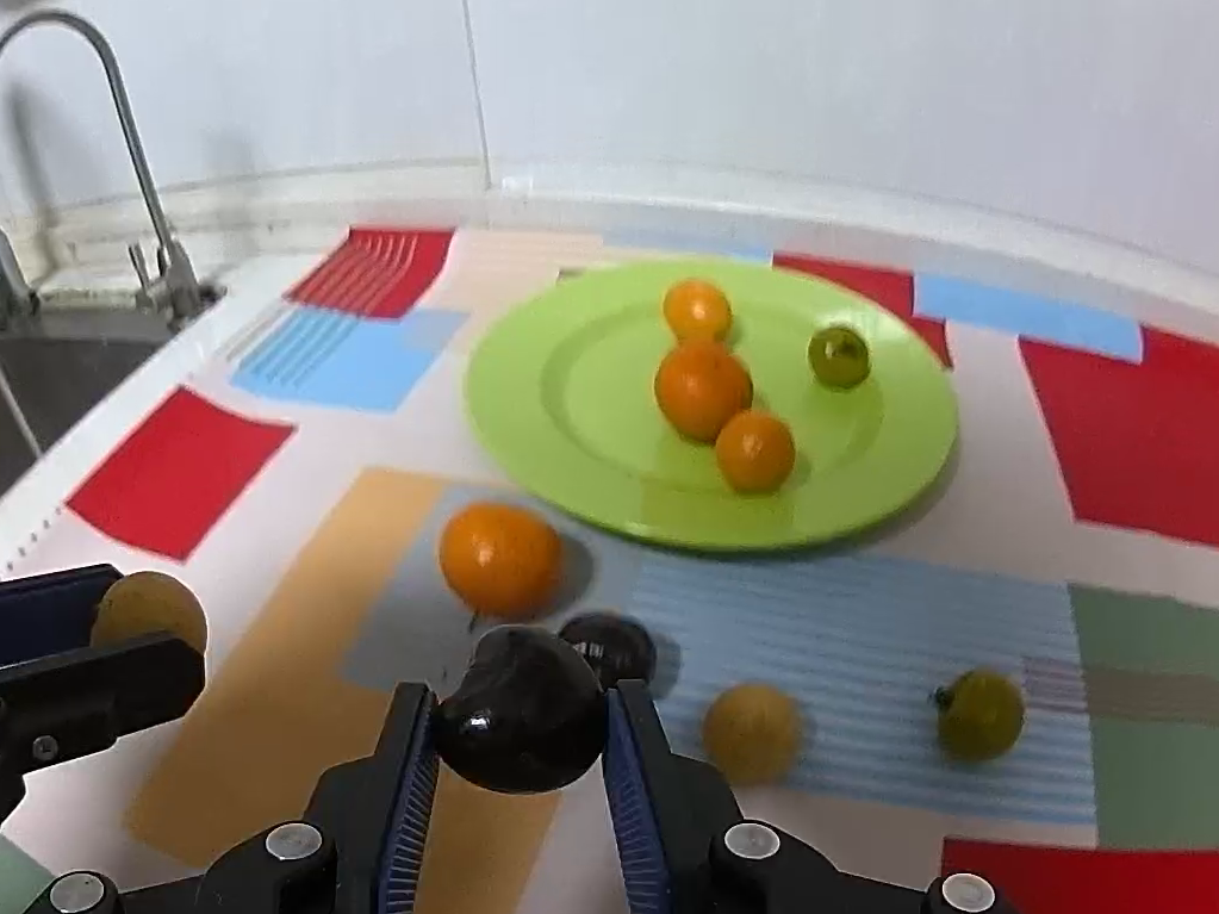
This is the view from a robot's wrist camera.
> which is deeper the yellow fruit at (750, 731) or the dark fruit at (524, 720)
yellow fruit
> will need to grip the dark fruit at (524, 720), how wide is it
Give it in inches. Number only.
1.0
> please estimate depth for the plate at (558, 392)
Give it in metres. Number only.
0.329
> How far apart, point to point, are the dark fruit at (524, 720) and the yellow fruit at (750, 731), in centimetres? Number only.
9.8
